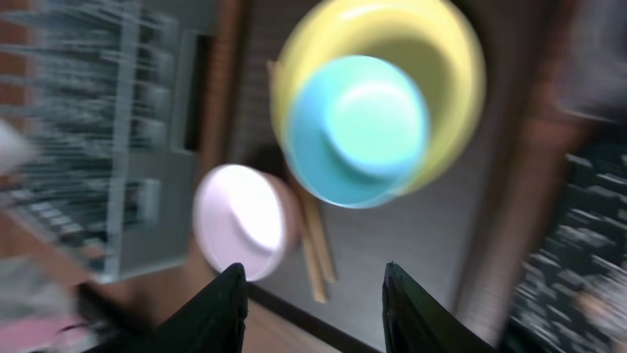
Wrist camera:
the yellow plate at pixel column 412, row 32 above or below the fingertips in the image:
above
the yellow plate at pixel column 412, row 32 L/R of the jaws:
right
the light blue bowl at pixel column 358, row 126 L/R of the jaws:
right
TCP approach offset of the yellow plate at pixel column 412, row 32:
22.5 cm
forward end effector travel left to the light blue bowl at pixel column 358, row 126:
21.6 cm
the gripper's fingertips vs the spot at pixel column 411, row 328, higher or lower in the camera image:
higher
